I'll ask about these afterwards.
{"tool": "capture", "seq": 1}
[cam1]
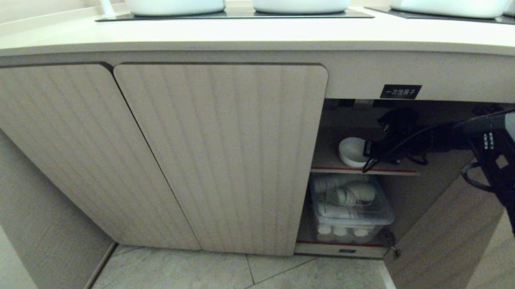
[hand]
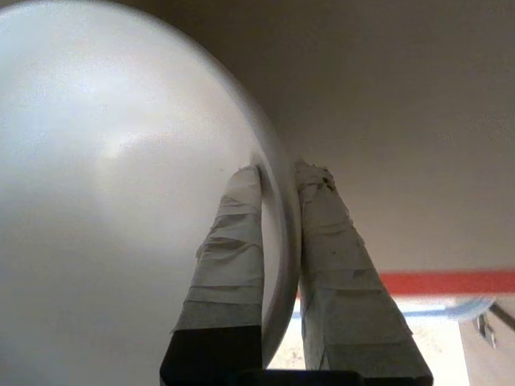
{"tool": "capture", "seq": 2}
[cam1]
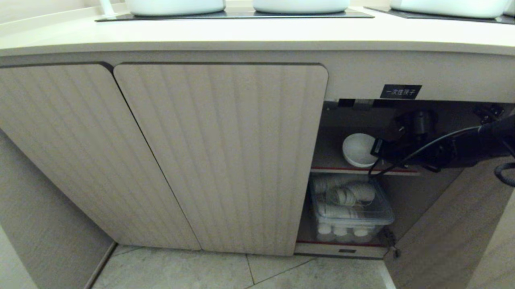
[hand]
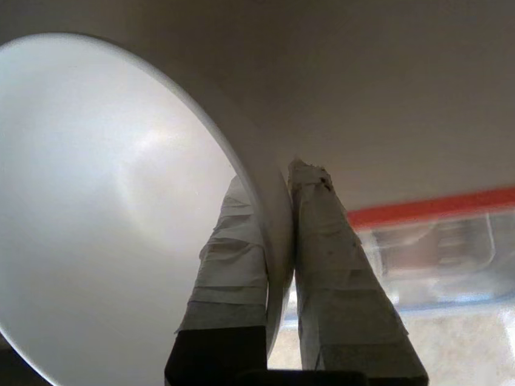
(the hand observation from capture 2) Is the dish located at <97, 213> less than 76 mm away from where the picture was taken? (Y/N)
N.
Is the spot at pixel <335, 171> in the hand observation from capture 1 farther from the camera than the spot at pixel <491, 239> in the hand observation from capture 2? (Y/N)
N.
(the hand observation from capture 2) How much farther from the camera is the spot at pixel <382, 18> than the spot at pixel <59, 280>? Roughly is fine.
28 mm.
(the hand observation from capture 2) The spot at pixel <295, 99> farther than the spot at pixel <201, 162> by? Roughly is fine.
32 mm.
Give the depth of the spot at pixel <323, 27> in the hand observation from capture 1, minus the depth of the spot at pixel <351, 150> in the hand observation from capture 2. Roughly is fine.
-39 mm.
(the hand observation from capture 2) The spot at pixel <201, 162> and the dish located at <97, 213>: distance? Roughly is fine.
51 mm.
